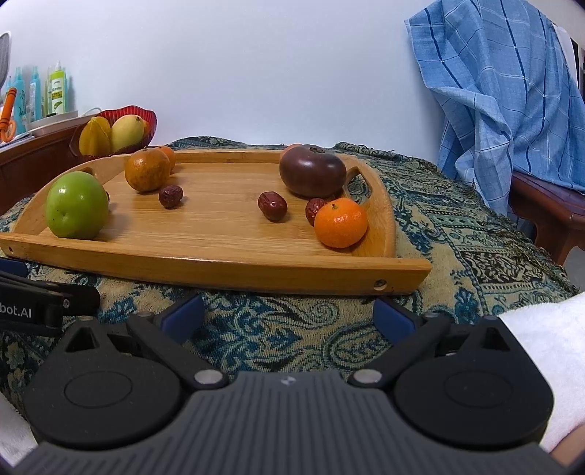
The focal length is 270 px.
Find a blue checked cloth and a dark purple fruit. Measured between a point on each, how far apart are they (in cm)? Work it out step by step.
Blue checked cloth: pixel (492, 63), depth ≈ 41.0 cm
Dark purple fruit: pixel (271, 203), depth ≈ 21.2 cm
Difference in the image plane ≈ 61.9 cm
Depth difference = 41.0 - 21.2 = 19.8 cm
Distance = √(difference in the image plane² + depth difference²) = √(61.9² + 19.8²) = 65.0 cm
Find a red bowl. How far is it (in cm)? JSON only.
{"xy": [112, 114], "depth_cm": 54.4}
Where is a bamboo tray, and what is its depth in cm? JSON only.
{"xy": [216, 241], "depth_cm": 19.3}
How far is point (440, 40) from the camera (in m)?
0.504
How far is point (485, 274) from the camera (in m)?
0.178
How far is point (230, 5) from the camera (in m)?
0.520
